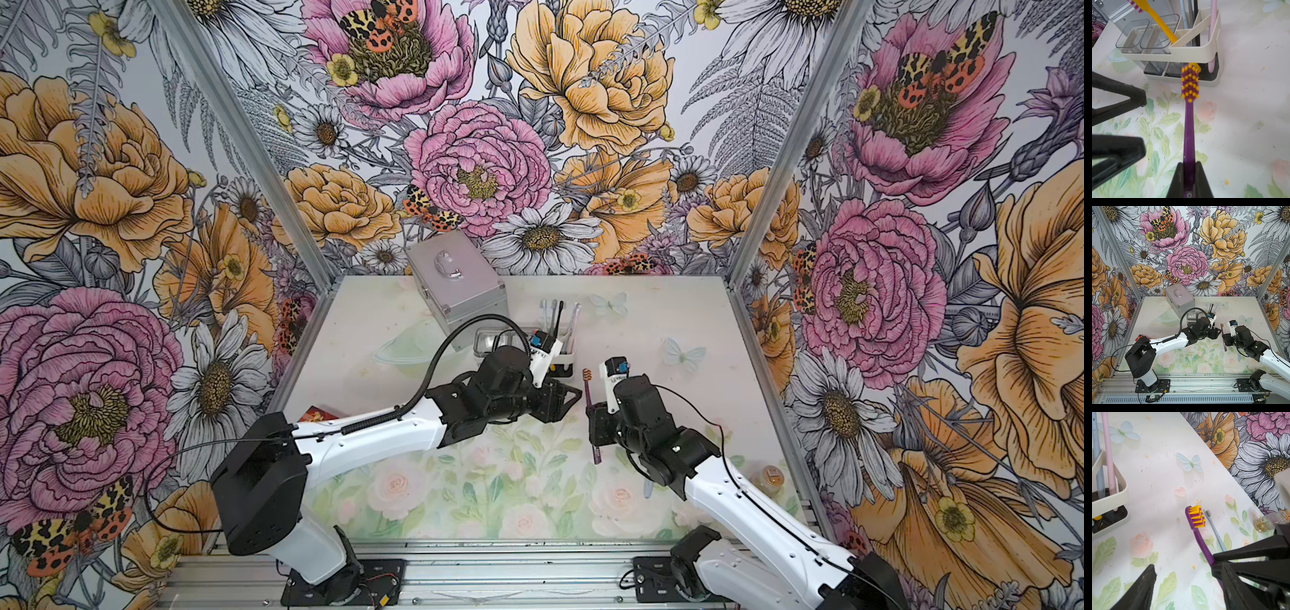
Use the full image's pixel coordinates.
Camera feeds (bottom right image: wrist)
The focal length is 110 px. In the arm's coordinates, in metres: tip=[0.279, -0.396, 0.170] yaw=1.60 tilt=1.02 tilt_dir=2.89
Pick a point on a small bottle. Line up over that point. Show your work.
Small bottle: at (1264, 523)
Where the gripper would land: (1156, 571)
Gap right in the picture ≈ 0.350 m
Gap up in the picture ≈ 0.140 m
Picture right, in the arm's axes = (cos(yaw), sin(yaw)) = (cos(1.60), sin(1.60)) = (-0.029, 1.000)
Picture up, in the arm's axes = (-sin(yaw), cos(yaw)) = (-1.000, -0.029)
Move = gap right · picture right + gap up · picture up = 0.350 · (-0.029, 1.000) + 0.140 · (-1.000, -0.029) = (-0.150, 0.346) m
New position = tip + move = (0.279, -0.396) + (-0.150, 0.346) = (0.129, -0.050) m
Length of the move = √((-0.150)² + 0.346²) = 0.377 m
Lined up before the move (within 0.02 m)? 0.377 ≥ 0.02, so no
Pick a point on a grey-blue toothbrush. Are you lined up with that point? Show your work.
Grey-blue toothbrush: at (1215, 530)
Where the gripper would land: (1156, 571)
Gap right in the picture ≈ 0.162 m
Gap up in the picture ≈ 0.103 m
Picture right, in the arm's axes = (cos(yaw), sin(yaw)) = (cos(1.60), sin(1.60)) = (-0.029, 1.000)
Picture up, in the arm's axes = (-sin(yaw), cos(yaw)) = (-1.000, -0.029)
Move = gap right · picture right + gap up · picture up = 0.162 · (-0.029, 1.000) + 0.103 · (-1.000, -0.029) = (-0.108, 0.159) m
New position = tip + move = (0.279, -0.396) + (-0.108, 0.159) = (0.171, -0.237) m
Length of the move = √((-0.108)² + 0.159²) = 0.192 m
Lined up (within 0.02 m)? 0.192 ≥ 0.02, so no
